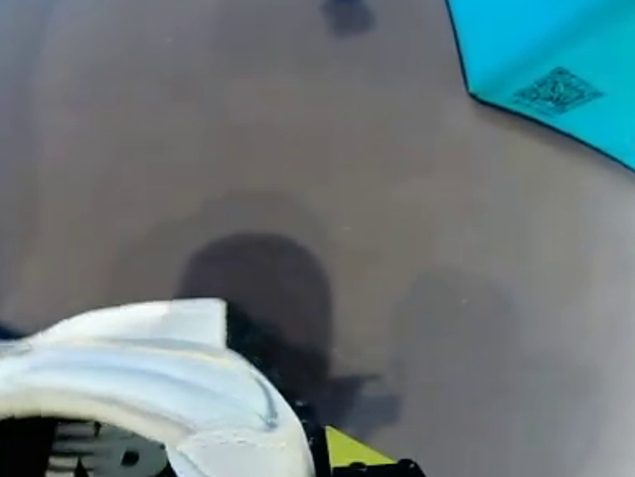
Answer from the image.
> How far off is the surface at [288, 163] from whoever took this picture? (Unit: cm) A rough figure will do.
16
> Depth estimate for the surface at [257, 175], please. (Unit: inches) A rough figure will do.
6
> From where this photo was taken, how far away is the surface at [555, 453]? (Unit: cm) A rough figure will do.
17
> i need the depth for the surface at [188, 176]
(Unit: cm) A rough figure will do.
15
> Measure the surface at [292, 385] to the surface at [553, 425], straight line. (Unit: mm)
189
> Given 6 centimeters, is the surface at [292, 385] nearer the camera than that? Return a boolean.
False
